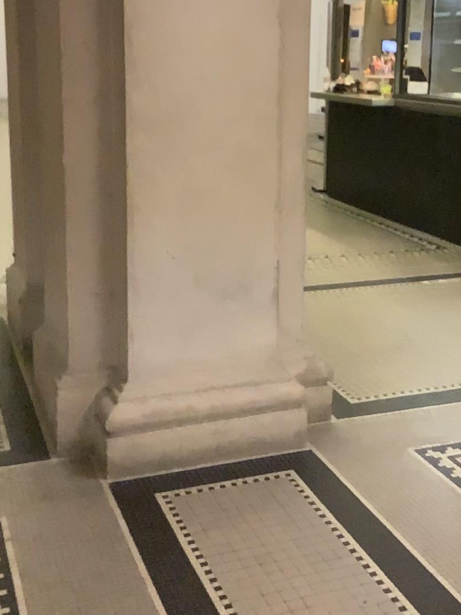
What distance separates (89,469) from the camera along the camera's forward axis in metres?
3.07

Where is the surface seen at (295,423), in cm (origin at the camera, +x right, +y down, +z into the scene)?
(23, 40, 323)

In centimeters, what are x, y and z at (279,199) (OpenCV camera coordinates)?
(17, -39, 322)

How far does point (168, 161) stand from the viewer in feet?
9.51

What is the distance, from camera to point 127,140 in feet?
9.37

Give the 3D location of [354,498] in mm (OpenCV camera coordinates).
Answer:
(389, 592, 2871)

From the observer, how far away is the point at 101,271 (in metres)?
3.10

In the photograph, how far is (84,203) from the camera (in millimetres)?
3027

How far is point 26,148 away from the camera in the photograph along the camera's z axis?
12.6 feet

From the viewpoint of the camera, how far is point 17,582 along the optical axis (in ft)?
8.06

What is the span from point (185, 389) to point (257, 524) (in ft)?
1.84

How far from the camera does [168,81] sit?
2.82 meters

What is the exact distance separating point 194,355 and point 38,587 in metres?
0.94

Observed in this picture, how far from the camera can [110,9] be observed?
279cm

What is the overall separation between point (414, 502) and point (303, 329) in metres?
1.06
